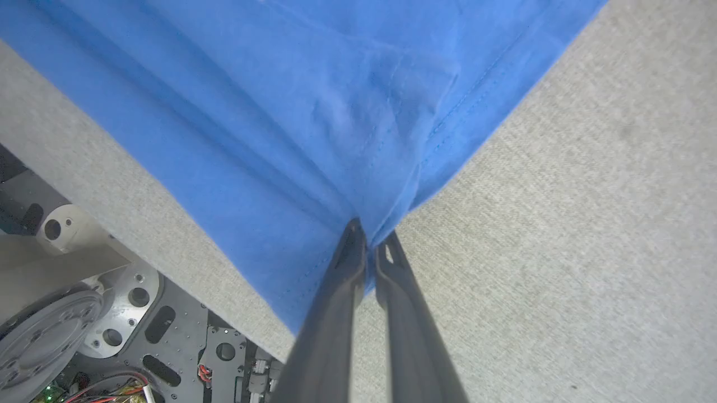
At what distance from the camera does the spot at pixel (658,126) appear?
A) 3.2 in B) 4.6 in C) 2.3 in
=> B) 4.6 in
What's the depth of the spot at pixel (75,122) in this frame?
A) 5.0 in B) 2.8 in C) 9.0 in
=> A) 5.0 in
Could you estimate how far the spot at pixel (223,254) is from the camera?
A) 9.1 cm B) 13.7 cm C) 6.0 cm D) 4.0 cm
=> B) 13.7 cm
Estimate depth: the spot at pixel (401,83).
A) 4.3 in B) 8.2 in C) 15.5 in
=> A) 4.3 in
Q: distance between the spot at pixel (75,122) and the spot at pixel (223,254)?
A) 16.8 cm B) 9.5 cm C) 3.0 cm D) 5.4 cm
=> B) 9.5 cm
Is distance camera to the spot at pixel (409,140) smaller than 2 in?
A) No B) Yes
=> A) No
